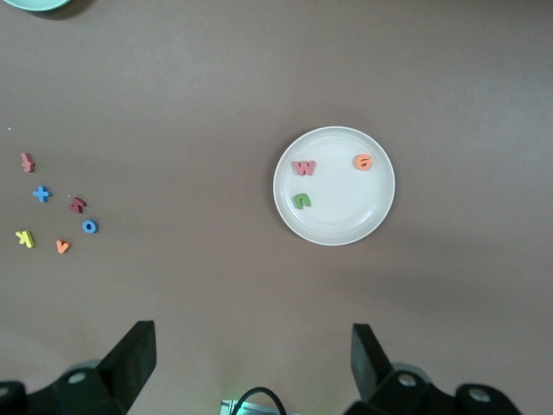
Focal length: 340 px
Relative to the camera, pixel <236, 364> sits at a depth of 26.2 in.
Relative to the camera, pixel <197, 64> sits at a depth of 21.3 in.
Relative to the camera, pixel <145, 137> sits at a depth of 22.7 in.
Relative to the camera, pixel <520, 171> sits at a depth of 21.2 in.
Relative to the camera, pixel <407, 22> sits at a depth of 19.8 in.
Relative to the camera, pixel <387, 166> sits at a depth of 21.0 in.
